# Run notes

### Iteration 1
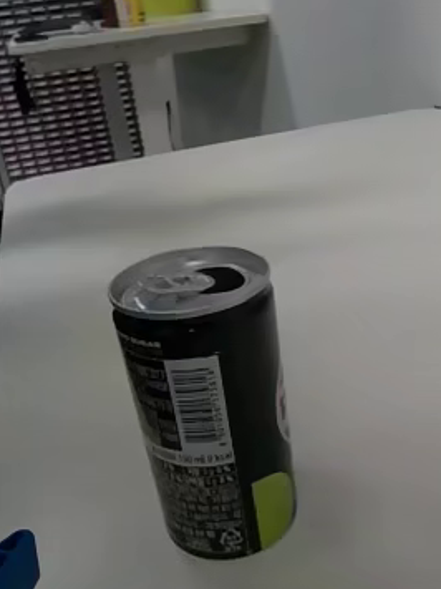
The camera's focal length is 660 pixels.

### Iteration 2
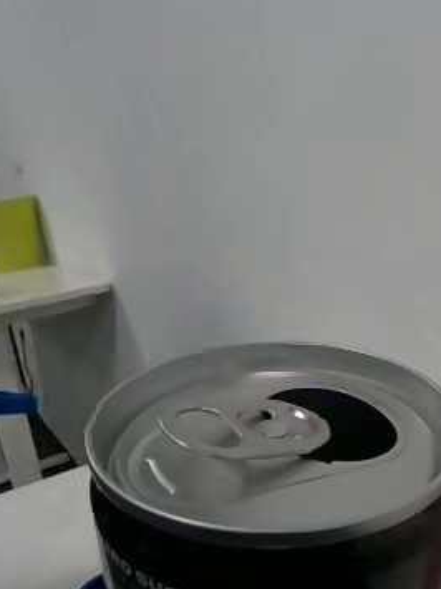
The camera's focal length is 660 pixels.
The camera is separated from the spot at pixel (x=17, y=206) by 219.5 cm.
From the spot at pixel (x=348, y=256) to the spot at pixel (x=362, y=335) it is 9.8 cm.
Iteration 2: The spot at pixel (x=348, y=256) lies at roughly 78.1 cm from the camera.
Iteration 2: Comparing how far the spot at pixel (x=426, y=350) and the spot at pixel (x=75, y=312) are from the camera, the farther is the spot at pixel (x=75, y=312).
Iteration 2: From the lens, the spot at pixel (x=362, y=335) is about 79.0 cm away.
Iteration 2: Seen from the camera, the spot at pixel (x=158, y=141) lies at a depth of 122.9 cm.
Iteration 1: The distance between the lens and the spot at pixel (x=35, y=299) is 48.8 cm.
